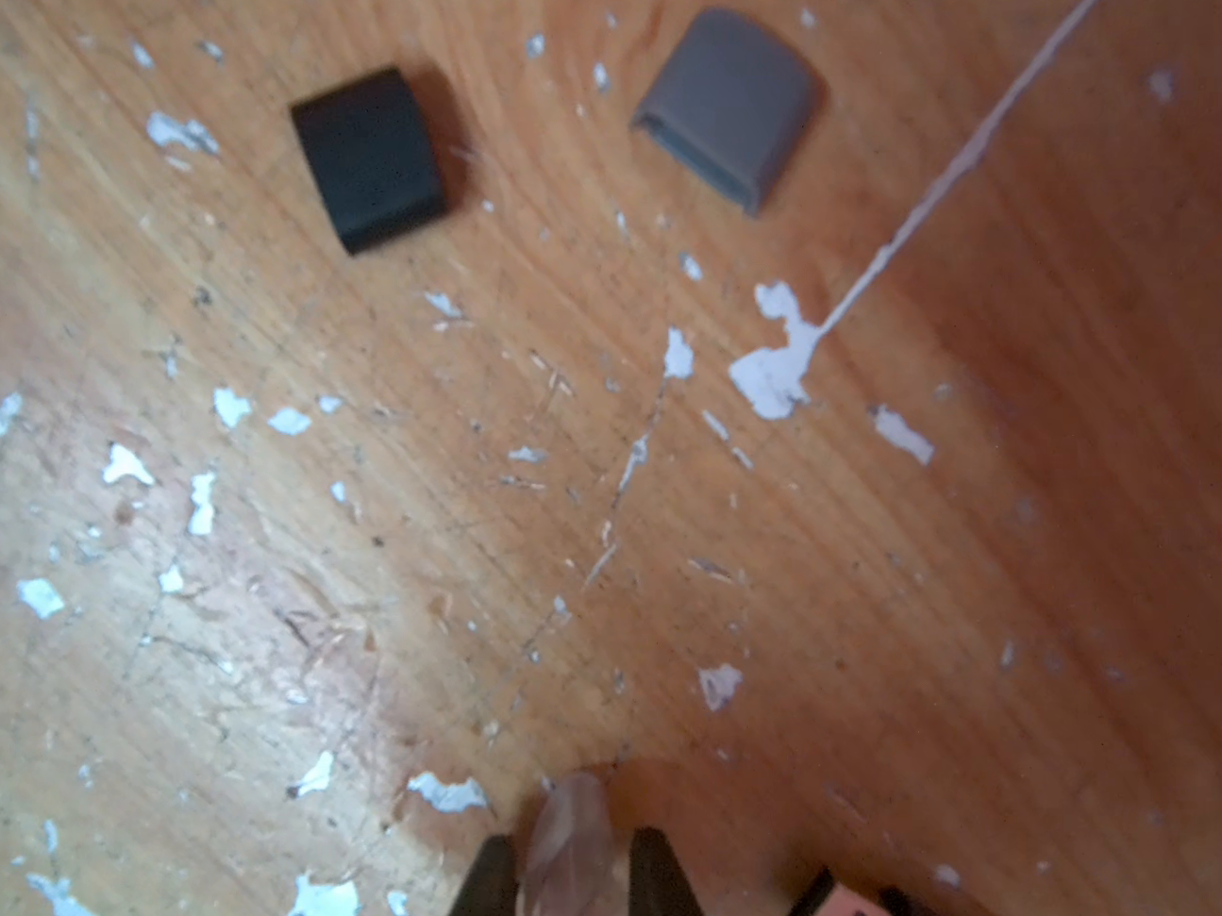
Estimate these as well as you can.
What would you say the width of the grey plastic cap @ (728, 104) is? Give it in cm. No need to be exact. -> 2cm or so.
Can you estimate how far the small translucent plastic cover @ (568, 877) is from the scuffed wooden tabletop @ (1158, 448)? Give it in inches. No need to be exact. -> It's about 4in.
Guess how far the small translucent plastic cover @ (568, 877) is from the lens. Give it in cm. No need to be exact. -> Approximately 10cm.
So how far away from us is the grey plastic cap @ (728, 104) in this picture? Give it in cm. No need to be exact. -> 8cm or so.
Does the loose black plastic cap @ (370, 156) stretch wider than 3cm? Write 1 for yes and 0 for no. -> 0
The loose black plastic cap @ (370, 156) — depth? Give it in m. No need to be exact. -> The loose black plastic cap @ (370, 156) sits about 0.08m away.
